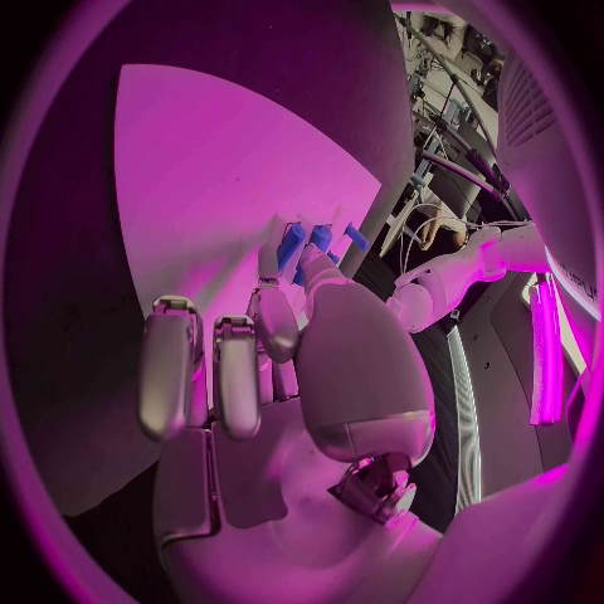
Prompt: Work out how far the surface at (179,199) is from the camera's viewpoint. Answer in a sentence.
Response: The z-distance from the camera to the surface at (179,199) is 6.9 cm.

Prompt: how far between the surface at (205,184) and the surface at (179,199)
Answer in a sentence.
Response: Going straight from the surface at (205,184) to the surface at (179,199) covers 1.6 cm.

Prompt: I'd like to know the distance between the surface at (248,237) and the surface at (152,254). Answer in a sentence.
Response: The surface at (248,237) and the surface at (152,254) are 7.1 cm apart.

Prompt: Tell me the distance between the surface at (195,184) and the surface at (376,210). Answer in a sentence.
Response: The surface at (376,210) lies at a distance from the surface at (195,184) of about 44.2 cm.

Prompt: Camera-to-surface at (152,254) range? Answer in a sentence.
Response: Seen from the camera, the surface at (152,254) lies at a depth of 7.2 cm.

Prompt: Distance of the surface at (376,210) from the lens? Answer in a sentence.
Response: Along the camera's viewing axis, the surface at (376,210) is 39.7 cm out.

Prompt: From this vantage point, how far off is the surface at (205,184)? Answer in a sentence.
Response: The scene depth at the surface at (205,184) is 7.6 cm.

